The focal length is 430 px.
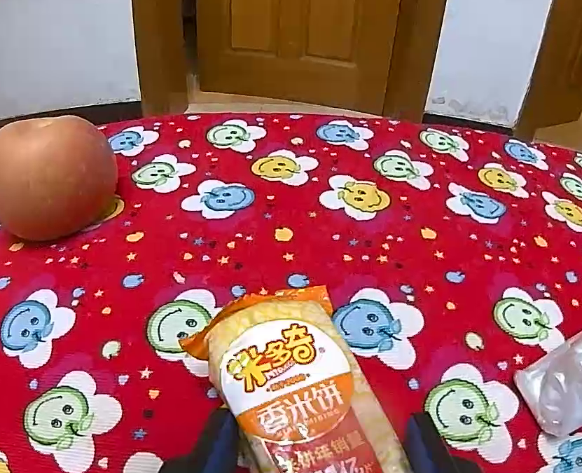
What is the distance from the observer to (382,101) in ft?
5.179

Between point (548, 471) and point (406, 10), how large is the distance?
147.1 centimetres

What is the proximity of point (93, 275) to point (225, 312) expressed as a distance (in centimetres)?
9.4

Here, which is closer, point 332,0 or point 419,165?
point 419,165

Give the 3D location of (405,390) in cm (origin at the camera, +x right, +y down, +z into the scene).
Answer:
(4.1, 5.5, 14.3)

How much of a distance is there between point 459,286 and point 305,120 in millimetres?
174

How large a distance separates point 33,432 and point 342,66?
161.8 cm

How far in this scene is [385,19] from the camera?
4.529 ft

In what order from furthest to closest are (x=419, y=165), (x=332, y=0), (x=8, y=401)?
1. (x=332, y=0)
2. (x=419, y=165)
3. (x=8, y=401)

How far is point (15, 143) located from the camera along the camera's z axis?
18.2cm

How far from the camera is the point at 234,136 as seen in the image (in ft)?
0.933

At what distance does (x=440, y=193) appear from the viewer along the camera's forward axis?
24.2 centimetres

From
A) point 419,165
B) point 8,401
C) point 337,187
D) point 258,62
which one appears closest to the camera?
point 8,401

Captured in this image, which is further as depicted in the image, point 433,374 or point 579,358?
point 433,374

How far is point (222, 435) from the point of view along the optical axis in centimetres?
9.5

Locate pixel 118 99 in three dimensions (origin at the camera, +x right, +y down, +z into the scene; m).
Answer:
(-0.629, -0.515, 1.434)

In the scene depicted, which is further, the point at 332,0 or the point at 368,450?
the point at 332,0

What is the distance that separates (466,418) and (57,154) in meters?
0.213

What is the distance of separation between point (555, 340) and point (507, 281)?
0.038 meters

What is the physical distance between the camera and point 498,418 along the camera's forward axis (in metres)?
0.133

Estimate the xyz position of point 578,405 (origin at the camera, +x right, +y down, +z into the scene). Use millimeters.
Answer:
(99, 54, 115)

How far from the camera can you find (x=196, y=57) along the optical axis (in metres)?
1.743

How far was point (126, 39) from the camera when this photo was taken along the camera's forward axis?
1.280 metres
